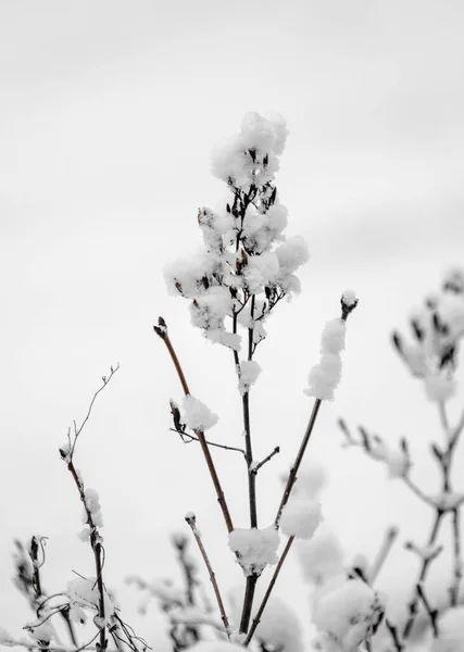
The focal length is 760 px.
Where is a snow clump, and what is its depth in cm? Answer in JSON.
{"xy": [328, 362], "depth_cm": 48.2}
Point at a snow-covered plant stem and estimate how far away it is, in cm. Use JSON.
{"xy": [293, 477], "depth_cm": 44.2}
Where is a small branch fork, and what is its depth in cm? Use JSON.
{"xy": [199, 433], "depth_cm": 46.1}
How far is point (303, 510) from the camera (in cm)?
45.6
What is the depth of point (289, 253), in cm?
49.6
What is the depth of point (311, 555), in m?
0.516
